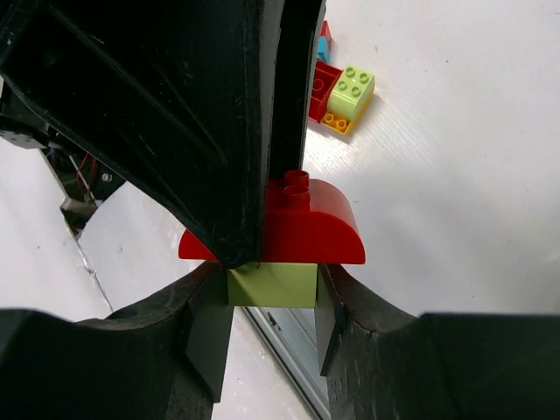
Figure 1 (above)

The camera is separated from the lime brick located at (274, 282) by 120 mm.
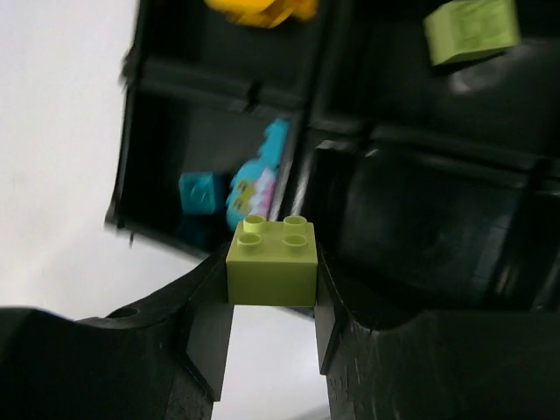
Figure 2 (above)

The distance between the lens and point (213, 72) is 221 mm.
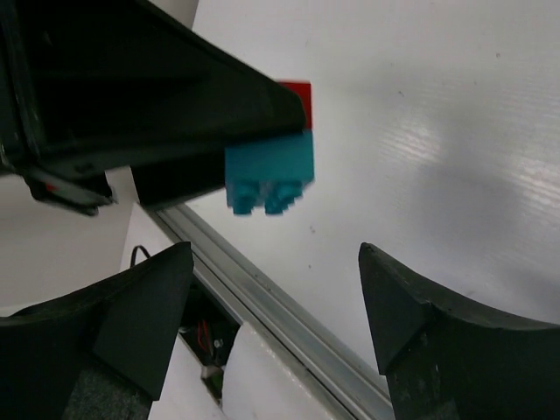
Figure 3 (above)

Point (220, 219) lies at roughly 497 mm from the camera.
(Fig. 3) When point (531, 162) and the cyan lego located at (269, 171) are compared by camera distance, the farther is point (531, 162).
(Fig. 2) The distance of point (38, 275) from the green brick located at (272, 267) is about 426 mm.
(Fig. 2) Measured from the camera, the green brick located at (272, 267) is 118 mm away.
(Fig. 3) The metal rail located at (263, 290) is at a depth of 434 mm.
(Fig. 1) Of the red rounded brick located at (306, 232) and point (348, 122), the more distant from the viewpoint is point (348, 122).
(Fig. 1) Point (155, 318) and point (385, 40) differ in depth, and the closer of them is point (155, 318).
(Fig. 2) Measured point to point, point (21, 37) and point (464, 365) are 500 mm apart.
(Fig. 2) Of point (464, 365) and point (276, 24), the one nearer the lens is point (464, 365).
